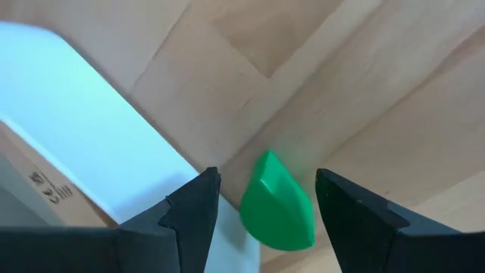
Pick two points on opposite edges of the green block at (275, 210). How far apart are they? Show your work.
True size ≈ 4.2 cm
Endpoints: (250, 178), (305, 248)
Size in pixels = sqrt((305 - 250)^2 + (248 - 178)^2) = 89 px
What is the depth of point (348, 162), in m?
0.12
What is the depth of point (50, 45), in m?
0.11
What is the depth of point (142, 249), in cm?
4.6
